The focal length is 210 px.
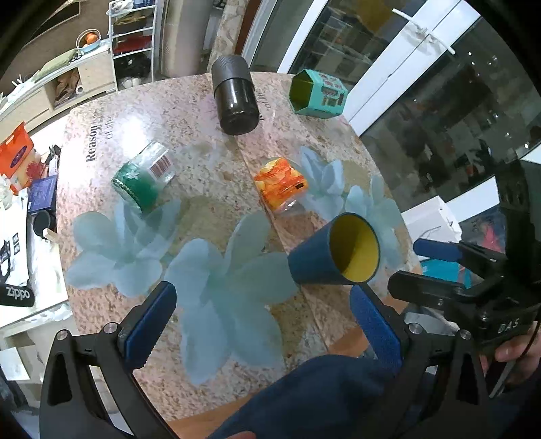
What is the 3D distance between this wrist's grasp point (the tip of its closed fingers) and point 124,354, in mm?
95

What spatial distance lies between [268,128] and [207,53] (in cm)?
168.8

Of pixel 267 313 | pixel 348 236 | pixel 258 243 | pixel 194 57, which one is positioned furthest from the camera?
pixel 194 57

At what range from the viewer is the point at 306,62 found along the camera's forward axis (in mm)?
1634

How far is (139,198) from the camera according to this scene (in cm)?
20.8

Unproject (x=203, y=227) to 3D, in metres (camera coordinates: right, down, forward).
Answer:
(-0.086, 0.004, 0.272)

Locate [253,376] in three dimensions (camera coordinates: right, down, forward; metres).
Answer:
(-0.017, 0.206, 0.227)

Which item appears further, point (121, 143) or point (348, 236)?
point (121, 143)

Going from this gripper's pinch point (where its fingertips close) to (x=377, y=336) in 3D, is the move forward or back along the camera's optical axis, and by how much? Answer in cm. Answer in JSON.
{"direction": "back", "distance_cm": 5.5}

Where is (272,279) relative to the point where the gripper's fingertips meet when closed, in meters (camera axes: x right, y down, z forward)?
(0.008, 0.042, 0.149)

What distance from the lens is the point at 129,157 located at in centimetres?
26.4

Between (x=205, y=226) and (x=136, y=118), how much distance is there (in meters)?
0.248

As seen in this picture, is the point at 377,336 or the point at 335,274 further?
the point at 335,274

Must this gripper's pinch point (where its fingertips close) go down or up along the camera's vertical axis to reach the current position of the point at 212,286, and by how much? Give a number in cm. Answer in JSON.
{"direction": "down", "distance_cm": 4.5}

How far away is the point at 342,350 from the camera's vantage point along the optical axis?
0.276 m

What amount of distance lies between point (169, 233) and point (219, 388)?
22.2cm

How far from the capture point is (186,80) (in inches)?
13.83

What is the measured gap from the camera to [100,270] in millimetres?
205

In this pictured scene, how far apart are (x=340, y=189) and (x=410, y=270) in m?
0.254

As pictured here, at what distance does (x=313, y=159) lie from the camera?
0.380 meters

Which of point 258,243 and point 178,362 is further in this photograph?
point 258,243

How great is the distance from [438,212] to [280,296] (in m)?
0.530

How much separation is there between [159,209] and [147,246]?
0.054 m

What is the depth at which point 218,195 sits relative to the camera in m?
0.295

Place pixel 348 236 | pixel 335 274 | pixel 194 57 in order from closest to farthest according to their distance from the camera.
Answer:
pixel 335 274 → pixel 348 236 → pixel 194 57

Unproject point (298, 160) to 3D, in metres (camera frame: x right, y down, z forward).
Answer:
(0.058, -0.117, 0.365)

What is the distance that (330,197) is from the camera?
36.3cm
